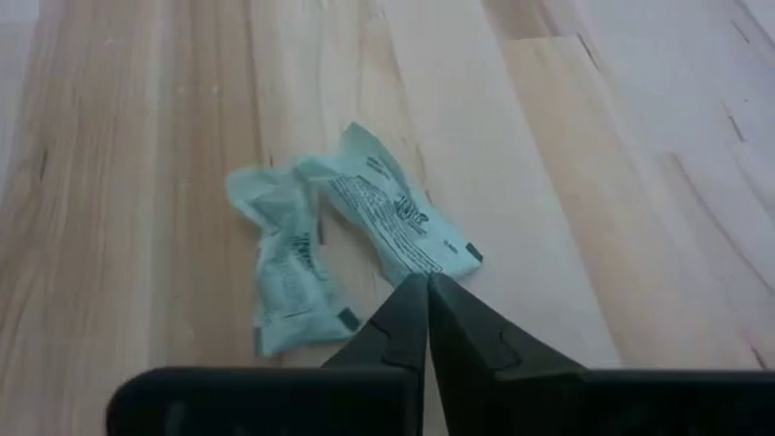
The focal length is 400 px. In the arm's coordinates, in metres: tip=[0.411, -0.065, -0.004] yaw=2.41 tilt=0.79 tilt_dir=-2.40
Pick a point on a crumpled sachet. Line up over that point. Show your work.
Crumpled sachet: at (394, 218)
Spot straight below the gripper: (421, 296)
Error right in the picture ≈ -0.009 m
Error up in the picture ≈ 0.022 m
Picture right, in the arm's axes = (cos(yaw), sin(yaw)) = (cos(2.41), sin(2.41)) = (-0.744, 0.668)
Picture up, in the arm's axes = (-sin(yaw), cos(yaw)) = (-0.668, -0.744)
Move = error right * picture right + error up * picture up = -0.009 * (-0.744, 0.668) + 0.022 * (-0.668, -0.744) = (-0.008, -0.022) m
Target = tip + move = (0.411, -0.065) + (-0.008, -0.022) = (0.403, -0.087) m
Length of the move = sqrt((-0.008)^2 + (-0.022)^2) = 0.023 m
Lined up to begin with (within 0.02 m)? 0.023 >= 0.02, so no
